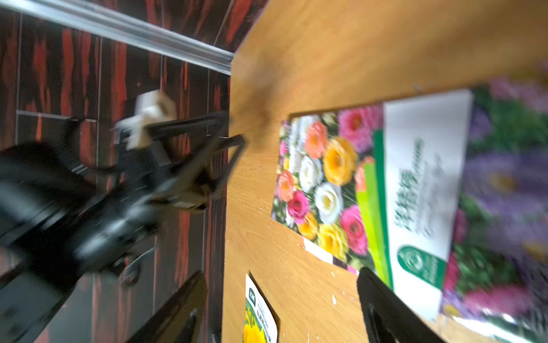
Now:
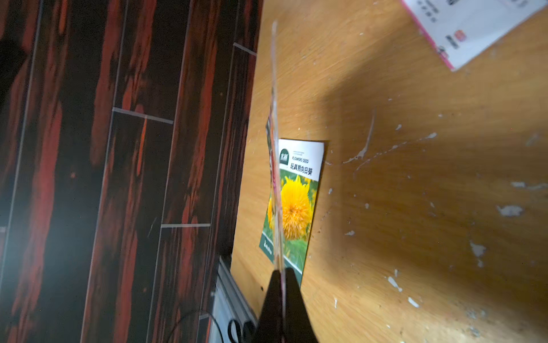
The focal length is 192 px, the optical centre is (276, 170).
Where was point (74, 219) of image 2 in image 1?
out of view
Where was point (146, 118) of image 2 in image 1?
hidden
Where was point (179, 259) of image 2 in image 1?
out of view
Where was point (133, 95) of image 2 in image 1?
hidden
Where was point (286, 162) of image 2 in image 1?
[253, 303]
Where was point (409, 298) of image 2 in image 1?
out of view
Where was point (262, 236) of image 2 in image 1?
out of view
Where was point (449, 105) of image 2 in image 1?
out of view
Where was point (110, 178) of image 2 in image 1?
[100, 298]
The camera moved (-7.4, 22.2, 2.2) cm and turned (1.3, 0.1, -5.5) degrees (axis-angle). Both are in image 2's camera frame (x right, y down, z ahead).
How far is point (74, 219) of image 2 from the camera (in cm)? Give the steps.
Same point in image 1: out of view, so can't triangulate
Depth ≈ 37.6 cm
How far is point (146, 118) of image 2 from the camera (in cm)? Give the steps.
Same point in image 1: hidden, so can't triangulate
Depth ≈ 42.6 cm
